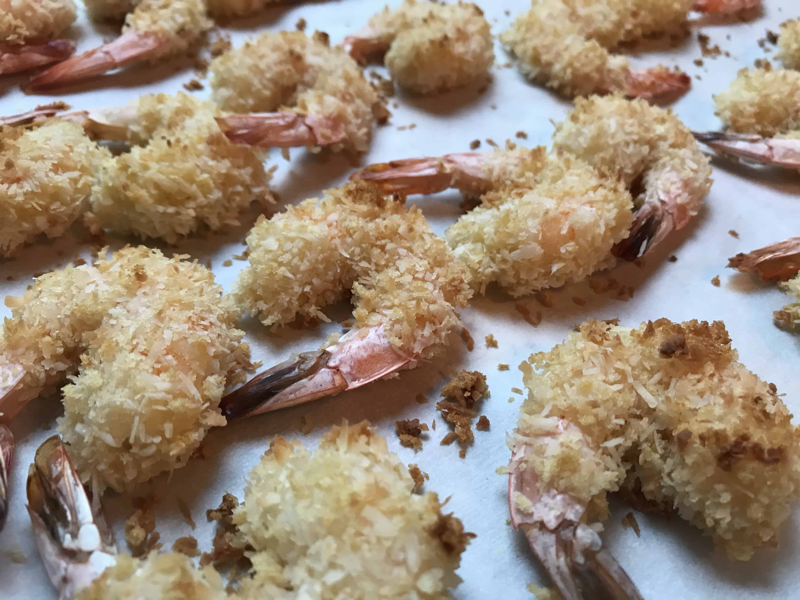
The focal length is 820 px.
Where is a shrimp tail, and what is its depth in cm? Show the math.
Location: (99, 60)
Edges: (29, 86), (163, 37)
Size in the image = √((163 - 29)² + (86 - 37)²) = 143 px
Physical size ≈ 3.9 cm
Distance from the camera = focal length × physical size / size in the image = 820 × 3.9 / 143 = 22.4 cm
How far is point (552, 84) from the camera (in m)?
0.235
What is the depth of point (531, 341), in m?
0.182
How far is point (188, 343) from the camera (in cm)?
15.8
